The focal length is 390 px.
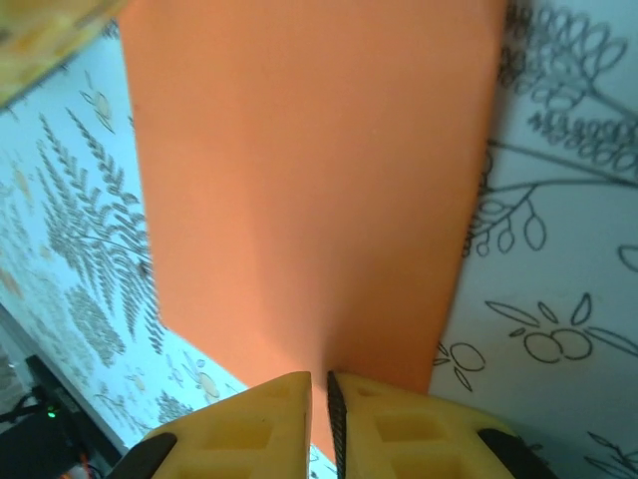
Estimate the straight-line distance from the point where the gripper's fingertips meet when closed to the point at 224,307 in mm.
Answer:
38

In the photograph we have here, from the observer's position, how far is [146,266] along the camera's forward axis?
0.456 feet

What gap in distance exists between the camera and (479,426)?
63 mm

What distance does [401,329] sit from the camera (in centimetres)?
7.3

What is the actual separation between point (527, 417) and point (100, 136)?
0.138 m

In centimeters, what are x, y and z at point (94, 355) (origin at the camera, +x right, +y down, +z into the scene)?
(-14.3, 7.3, 24.1)

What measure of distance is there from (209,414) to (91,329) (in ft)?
0.632

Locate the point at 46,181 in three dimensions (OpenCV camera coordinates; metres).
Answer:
(-0.126, -0.027, 0.177)

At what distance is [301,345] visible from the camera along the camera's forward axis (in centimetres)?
9.5

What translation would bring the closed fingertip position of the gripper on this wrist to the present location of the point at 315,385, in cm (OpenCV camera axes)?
(-0.3, 0.1, 0.5)

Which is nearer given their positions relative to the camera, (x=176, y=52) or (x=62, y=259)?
(x=176, y=52)

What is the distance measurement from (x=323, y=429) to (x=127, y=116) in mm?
102

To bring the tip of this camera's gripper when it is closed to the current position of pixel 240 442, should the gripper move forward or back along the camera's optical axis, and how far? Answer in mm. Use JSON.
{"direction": "back", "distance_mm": 23}

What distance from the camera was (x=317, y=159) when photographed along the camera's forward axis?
7.0 cm

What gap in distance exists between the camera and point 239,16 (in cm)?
7.0

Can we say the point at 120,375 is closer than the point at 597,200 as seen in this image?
No

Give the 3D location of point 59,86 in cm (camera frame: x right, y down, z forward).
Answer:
(-9.0, -5.2, 13.1)

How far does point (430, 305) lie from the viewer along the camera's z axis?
0.067m

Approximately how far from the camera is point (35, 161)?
17.7cm

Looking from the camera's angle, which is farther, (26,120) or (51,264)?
(51,264)

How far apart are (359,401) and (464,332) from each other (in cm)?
2.3

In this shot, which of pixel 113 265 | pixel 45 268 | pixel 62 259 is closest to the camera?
pixel 113 265

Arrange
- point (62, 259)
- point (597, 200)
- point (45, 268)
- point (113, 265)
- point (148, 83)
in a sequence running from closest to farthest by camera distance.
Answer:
point (597, 200) < point (148, 83) < point (113, 265) < point (62, 259) < point (45, 268)

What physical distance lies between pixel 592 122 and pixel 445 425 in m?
0.050

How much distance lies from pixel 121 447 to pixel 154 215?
10.41 inches

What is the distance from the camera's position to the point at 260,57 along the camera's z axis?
0.231 ft

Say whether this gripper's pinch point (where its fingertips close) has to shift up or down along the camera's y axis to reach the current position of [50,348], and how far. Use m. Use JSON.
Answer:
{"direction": "down", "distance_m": 0.061}
